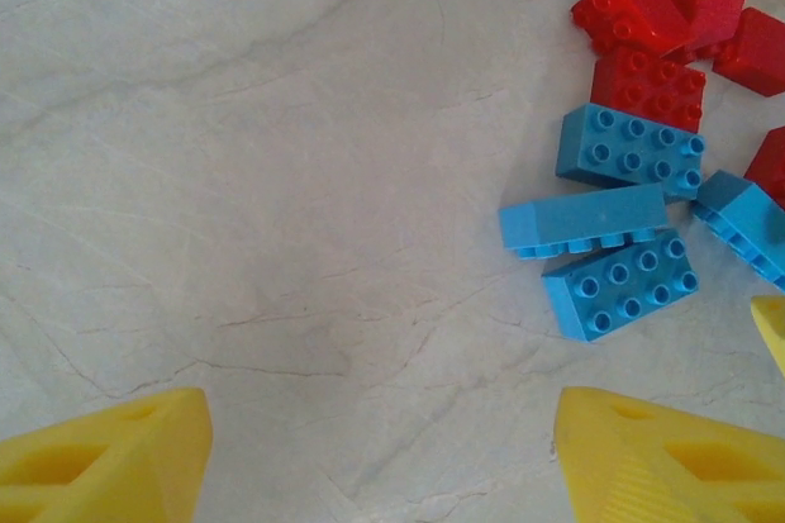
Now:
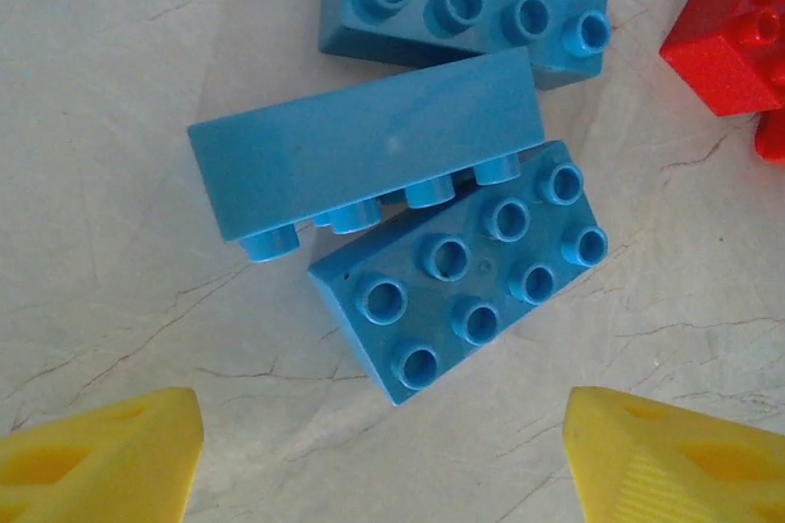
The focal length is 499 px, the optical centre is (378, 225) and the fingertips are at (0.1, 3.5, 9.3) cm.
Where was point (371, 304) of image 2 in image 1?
[583, 287]
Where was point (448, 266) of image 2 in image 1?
[618, 277]
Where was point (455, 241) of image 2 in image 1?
[622, 265]
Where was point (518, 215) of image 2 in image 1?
[652, 259]
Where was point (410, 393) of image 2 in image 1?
[597, 335]
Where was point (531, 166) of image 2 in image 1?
[660, 237]
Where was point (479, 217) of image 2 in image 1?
[633, 256]
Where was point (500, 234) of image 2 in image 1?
[643, 266]
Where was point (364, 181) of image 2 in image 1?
[588, 230]
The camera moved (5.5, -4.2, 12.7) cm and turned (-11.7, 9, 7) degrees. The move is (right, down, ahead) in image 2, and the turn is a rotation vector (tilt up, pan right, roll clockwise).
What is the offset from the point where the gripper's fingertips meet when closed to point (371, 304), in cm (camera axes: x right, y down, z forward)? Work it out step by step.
In image 1: (583, 287)
Lens distortion: small
Corrected for the turn = (583, 287) rotated by (11.7, -9, -7) degrees = (496, 165)
Shift in y = 165 − 304 = -139 px
Pixels from centre = 165 − 225 = -60 px
Depth = (focal length × move down − pixels from centre × move ahead) ÷ shift = (499 × (-4.2) − (-60) × 12.7) ÷ (-139) = (-2095.8 − (-762)) ÷ (-139) = -1333.8 ÷ (-139) = 9.6 cm
Right of the camera = (x − centre x) × depth ÷ focal length = (371 − 378) × 9.6 ÷ 499 = -0.1 cm
Down from the camera = (y − centre y) × depth ÷ focal length = (304 − 225) × 9.6 ÷ 499 = 1.5 cm
Offset = (right, down, depth) − fingertips = (-0.1, 1.5, 9.6) − (0.1, 3.5, 9.3) = (-0.2, -2.0, 0.3) cm
If I closed now, would that point be between the fingertips? maybe
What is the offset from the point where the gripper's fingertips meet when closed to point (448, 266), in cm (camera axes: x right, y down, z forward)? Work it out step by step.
In image 1: (618, 277)
Lens distortion: small
Corrected for the turn = (618, 277) rotated by (11.7, -9, -7) degrees = (527, 151)
Shift in y = 151 − 266 = -115 px
Pixels from centre = 151 − 225 = -74 px
Depth = (focal length × move down − pixels from centre × move ahead) ÷ shift = (499 × (-4.2) − (-74) × 12.7) ÷ (-115) = (-2095.8 − (-939.8)) ÷ (-115) = -1156 ÷ (-115) = 10.1 cm
Right of the camera = (x − centre x) × depth ÷ focal length = (448 − 378) × 10.1 ÷ 499 = 1.4 cm
Down from the camera = (y − centre y) × depth ÷ focal length = (266 − 225) × 10.1 ÷ 499 = 0.8 cm
Offset = (right, down, depth) − fingertips = (1.4, 0.8, 10.1) − (0.1, 3.5, 9.3) = (1.3, -2.7, 0.8) cm
If I closed now, would that point be between the fingertips? no
